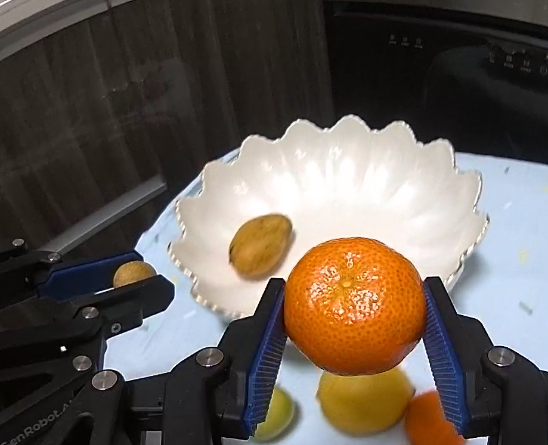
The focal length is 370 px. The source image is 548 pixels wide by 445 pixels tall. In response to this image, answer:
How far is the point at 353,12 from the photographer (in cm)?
57.9

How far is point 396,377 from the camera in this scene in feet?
0.67

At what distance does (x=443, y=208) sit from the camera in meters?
0.32

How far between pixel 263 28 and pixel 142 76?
249mm

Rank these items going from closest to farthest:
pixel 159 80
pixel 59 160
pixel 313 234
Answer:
pixel 313 234, pixel 59 160, pixel 159 80

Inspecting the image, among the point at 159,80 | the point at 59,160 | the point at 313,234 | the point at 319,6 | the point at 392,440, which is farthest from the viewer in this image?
the point at 319,6

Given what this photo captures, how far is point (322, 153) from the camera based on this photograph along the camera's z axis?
1.358 ft

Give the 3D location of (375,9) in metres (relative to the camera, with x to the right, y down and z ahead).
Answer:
(0.160, -0.366, 0.537)

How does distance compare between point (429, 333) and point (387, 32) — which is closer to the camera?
point (429, 333)

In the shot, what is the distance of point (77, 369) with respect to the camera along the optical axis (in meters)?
0.10

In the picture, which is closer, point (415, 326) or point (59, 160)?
point (415, 326)

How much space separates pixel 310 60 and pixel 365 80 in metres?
0.14

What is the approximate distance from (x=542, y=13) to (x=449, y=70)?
187 mm

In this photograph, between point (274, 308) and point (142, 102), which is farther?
point (142, 102)

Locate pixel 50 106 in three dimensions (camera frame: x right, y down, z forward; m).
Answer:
(-0.354, -0.162, 0.472)

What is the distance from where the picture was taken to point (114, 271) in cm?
17.0

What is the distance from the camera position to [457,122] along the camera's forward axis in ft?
1.75

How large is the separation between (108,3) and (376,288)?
57.0 centimetres

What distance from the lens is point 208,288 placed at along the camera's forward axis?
295 millimetres

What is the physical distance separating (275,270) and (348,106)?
51.1cm

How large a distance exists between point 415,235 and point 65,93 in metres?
0.53

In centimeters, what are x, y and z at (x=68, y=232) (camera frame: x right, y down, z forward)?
(-36.6, 2.4, 57.7)

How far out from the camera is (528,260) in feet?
0.92
